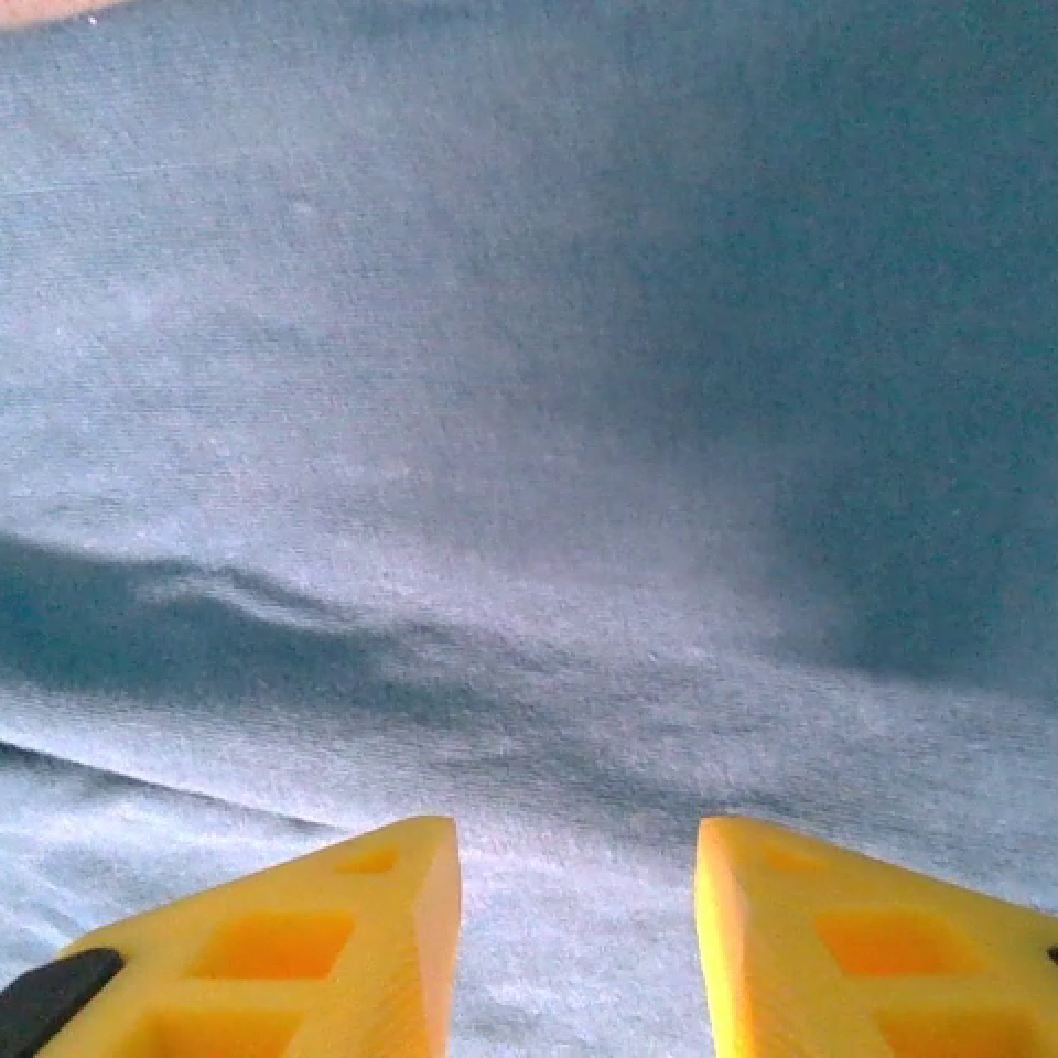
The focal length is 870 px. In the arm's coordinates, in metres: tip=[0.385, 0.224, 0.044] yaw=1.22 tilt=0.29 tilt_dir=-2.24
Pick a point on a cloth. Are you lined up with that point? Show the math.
Cloth: pixel (583, 428)
Where the gripper would land: (634, 710)
Offset right in the picture ≈ -0.007 m
Offset up in the picture ≈ 0.039 m
Picture right, in the arm's axes = (cos(yaw), sin(yaw)) = (cos(1.22), sin(1.22)) = (0.344, 0.939)
Picture up, in the arm's axes = (-sin(yaw), cos(yaw)) = (-0.939, 0.344)
Move = offset right × picture right + offset up × picture up = -0.007 × (0.344, 0.939) + 0.039 × (-0.939, 0.344) = (-0.039, 0.007) m
Target = tip + move = (0.385, 0.224) + (-0.039, 0.007) = (0.346, 0.231) m
Length of the move = √((-0.039)² + 0.007²) = 0.040 m
Lined up (within 0.02 m)? 0.040 ≥ 0.02, so no
